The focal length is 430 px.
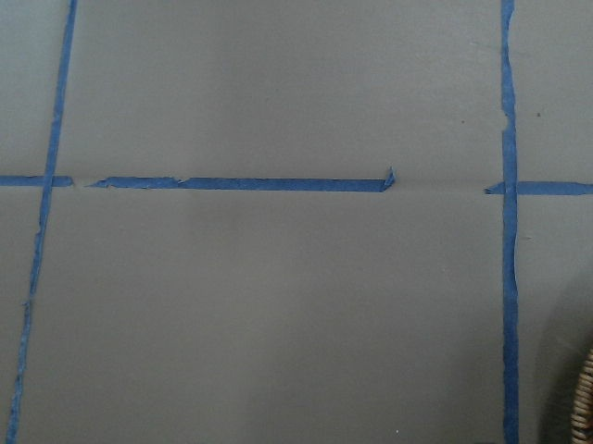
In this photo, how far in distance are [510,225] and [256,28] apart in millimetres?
270

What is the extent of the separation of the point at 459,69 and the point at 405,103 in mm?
50

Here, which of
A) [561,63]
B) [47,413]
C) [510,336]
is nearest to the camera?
[510,336]

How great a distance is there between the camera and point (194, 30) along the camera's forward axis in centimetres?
39.3

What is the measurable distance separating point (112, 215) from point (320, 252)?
0.616 feet

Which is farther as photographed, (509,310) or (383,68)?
(383,68)

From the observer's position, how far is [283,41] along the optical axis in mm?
375

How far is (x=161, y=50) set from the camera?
39.6cm

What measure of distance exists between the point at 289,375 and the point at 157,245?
15.5 centimetres

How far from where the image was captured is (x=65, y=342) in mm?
368

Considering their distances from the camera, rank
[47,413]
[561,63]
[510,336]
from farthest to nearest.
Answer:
[47,413], [561,63], [510,336]

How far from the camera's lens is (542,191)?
1.045 feet

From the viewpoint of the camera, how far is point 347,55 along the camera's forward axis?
0.362 metres

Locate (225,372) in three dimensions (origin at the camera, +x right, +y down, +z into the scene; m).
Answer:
(-0.057, 0.121, 0.341)

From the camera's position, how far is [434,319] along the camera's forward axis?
0.319 meters

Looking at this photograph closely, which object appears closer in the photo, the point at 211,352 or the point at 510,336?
the point at 510,336

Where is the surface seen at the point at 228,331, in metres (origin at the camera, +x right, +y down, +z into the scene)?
(-0.056, 0.090, 0.345)

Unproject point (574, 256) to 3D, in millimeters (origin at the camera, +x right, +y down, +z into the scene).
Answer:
(199, 26, 308)

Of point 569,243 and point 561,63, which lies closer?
point 569,243

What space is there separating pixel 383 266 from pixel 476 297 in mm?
71

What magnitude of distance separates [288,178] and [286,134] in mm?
39

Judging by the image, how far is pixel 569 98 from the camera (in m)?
0.325

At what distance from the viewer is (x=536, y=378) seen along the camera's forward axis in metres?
0.300
